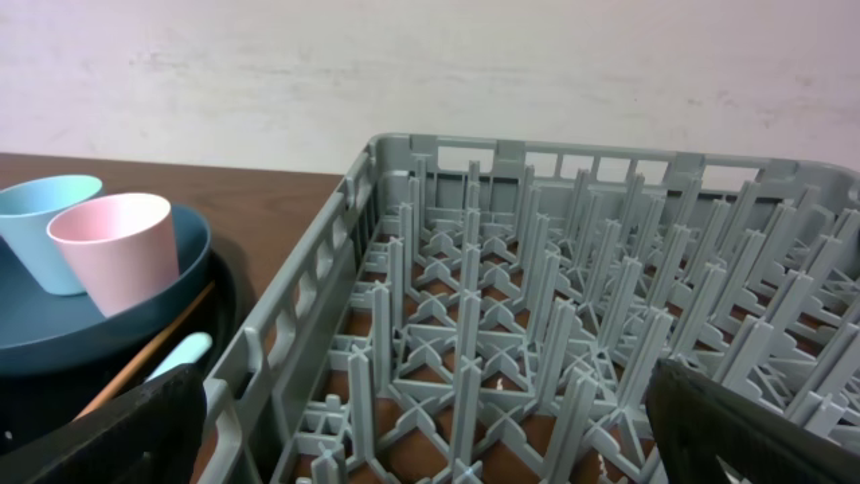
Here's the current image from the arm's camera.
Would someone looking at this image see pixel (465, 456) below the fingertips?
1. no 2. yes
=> 2.
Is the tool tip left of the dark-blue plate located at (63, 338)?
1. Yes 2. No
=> 2.
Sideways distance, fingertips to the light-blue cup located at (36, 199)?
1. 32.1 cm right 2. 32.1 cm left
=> 2.
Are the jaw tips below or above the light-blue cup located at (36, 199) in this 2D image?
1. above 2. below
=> 2.
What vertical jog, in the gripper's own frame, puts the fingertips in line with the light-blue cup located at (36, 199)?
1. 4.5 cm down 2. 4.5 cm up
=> 1.
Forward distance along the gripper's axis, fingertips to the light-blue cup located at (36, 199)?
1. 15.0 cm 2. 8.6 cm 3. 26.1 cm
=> 3.
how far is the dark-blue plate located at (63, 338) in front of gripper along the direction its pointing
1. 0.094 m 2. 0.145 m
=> 2.
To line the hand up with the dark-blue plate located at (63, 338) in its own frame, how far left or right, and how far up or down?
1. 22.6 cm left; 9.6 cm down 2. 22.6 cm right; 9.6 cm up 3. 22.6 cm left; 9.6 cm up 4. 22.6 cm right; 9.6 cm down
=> 1.
